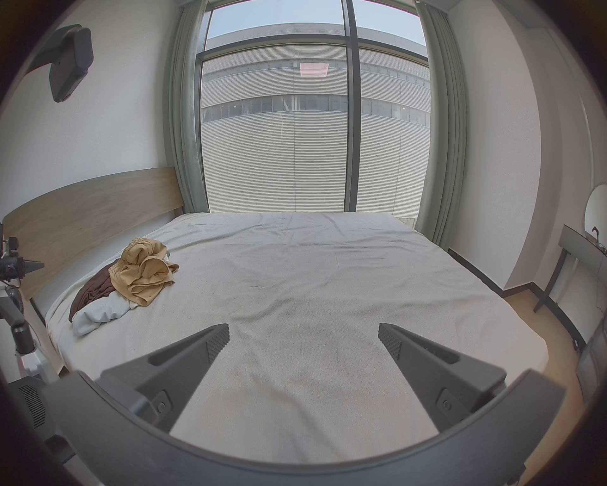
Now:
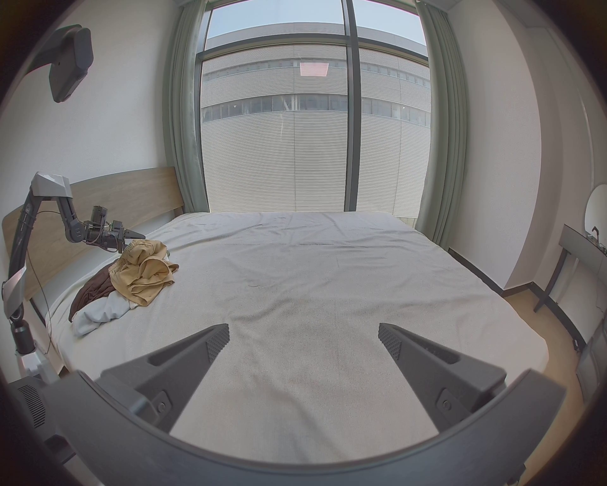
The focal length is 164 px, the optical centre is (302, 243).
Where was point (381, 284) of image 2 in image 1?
[380, 284]
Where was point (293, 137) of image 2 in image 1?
[293, 138]
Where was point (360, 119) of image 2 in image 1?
[360, 119]
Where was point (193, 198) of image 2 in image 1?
[192, 198]
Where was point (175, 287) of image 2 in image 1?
[176, 287]
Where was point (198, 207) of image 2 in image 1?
[198, 208]
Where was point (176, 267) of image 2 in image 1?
[176, 267]
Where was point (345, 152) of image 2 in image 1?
[345, 152]
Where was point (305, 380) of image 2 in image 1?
[305, 380]
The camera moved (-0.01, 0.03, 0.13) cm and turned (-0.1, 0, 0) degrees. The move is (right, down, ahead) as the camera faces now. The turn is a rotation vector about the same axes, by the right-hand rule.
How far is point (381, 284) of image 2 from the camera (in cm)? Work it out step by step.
Same point in image 1: (380, 284)
Lens distortion: small
Without the rotation = (380, 284) rotated by (0.1, 0, 0) degrees = (380, 284)
Parallax in x = 380 − 381 = -1 px, too small to triangulate
Estimated depth ≈ 49.6 cm
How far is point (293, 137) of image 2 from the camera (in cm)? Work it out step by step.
Same point in image 1: (293, 138)
Lens distortion: too large to triangulate
Estimated depth ≈ 130.7 cm
